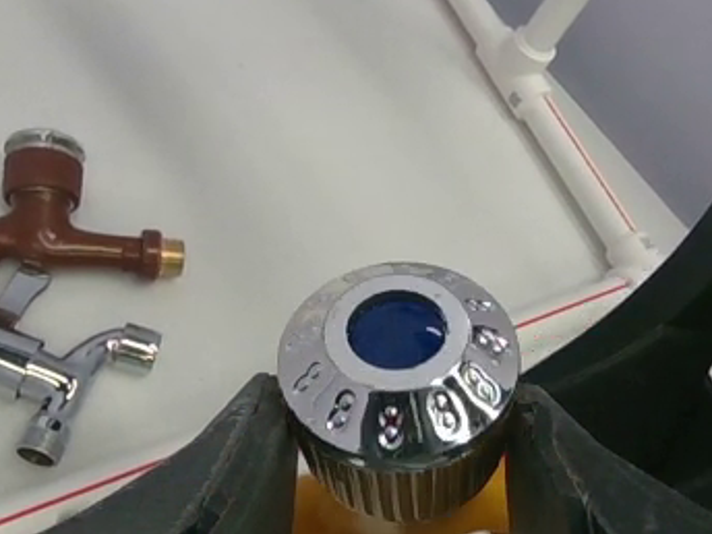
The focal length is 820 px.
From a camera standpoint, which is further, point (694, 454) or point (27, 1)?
point (27, 1)

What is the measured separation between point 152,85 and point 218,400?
20.9 centimetres

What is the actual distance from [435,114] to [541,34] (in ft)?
0.31

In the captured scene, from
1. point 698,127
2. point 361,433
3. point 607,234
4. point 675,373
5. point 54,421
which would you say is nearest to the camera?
point 361,433

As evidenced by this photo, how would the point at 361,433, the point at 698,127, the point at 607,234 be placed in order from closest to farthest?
the point at 361,433
the point at 607,234
the point at 698,127

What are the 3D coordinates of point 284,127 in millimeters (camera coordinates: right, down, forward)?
(-45, -89, 530)

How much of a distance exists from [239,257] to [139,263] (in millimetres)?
61

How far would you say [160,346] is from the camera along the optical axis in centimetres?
42.2

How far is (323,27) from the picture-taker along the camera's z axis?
23.36 inches

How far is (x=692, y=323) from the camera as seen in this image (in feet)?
0.62

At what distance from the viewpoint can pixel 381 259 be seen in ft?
1.64

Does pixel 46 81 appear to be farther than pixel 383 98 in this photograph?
No

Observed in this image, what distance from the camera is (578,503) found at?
8.6 cm

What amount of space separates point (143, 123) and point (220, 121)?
0.05 meters

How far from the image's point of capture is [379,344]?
0.12 m

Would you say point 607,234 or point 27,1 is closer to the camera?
point 27,1

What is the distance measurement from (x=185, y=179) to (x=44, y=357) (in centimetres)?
14.6

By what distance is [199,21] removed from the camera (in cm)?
55.5

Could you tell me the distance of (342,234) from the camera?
499 mm

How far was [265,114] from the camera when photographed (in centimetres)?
53.1

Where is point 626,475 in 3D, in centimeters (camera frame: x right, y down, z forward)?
(3.3, 2.5, 9.5)

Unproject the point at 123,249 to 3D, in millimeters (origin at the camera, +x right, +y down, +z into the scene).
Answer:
(-117, -8, 422)
